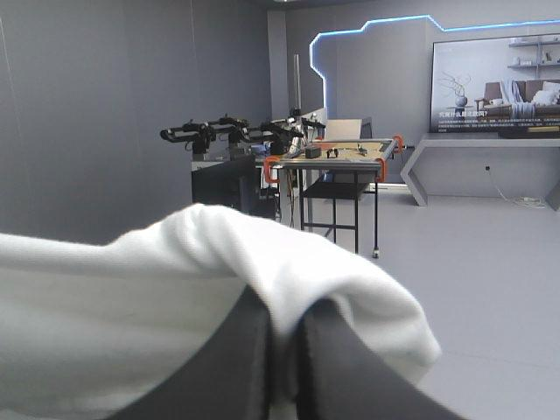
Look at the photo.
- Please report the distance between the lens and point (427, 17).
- The depth of point (427, 17) is 197.6 inches.
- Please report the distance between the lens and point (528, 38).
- The depth of point (528, 38) is 183.6 inches.
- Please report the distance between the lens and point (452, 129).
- The depth of point (452, 129) is 201.3 inches.
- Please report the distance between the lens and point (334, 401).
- The depth of point (334, 401) is 2.5 inches.
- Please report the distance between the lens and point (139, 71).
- The depth of point (139, 71) is 133.7 inches.
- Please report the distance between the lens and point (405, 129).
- The depth of point (405, 129) is 210.1 inches.
